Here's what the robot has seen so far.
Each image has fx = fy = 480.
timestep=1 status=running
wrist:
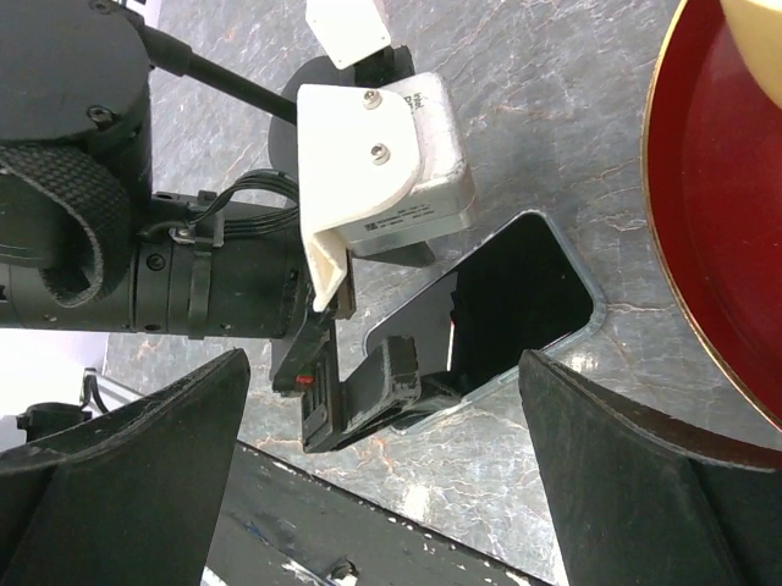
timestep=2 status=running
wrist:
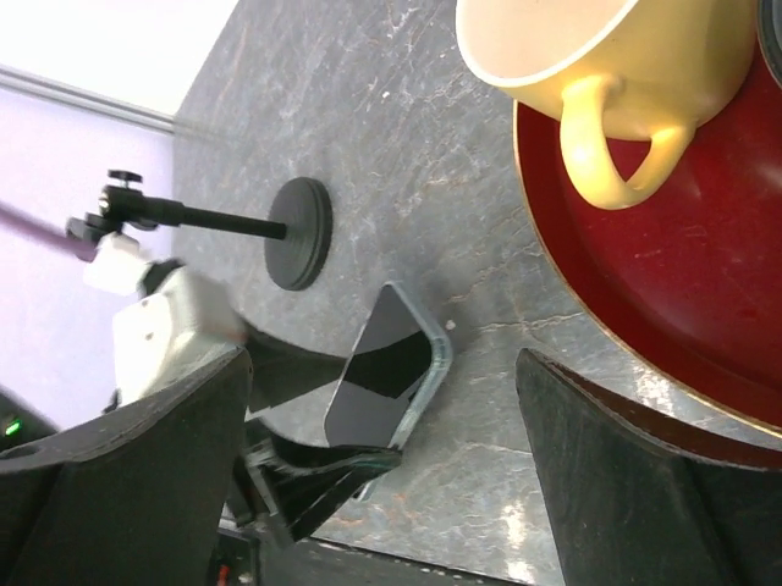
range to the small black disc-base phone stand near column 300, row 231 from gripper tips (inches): 12.4
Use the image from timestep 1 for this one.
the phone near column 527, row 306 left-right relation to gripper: right
